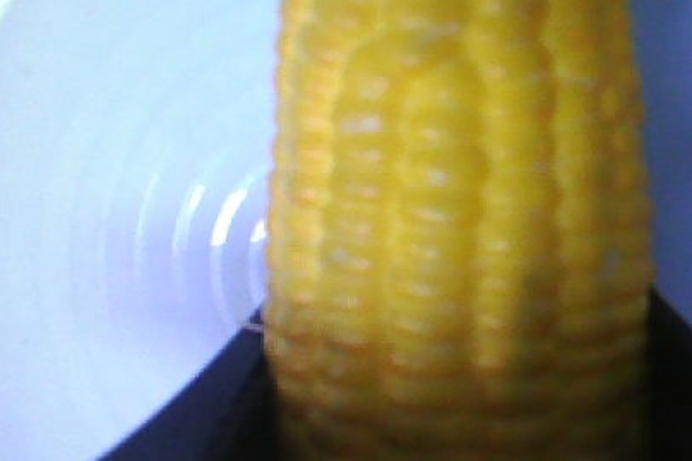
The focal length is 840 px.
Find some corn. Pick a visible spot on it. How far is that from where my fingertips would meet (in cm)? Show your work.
Where the fingertips would meet: pixel (466, 357), depth ≈ 11.7 cm
Corn: pixel (459, 264), depth ≈ 8.4 cm
Forward = object depth - fingertip depth = 8.4 - 11.7 = -3.3 cm
Right of the fingertips ≈ -0.1 cm
Down from the fingertips ≈ -1.8 cm
Straight-line distance = √(forward² + right² + down²) = √((-3.3)² + (-0.1)² + (-1.8)²) = 3.8 cm
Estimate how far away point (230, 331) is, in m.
0.147
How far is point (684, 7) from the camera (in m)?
0.131
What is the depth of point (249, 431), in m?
0.086
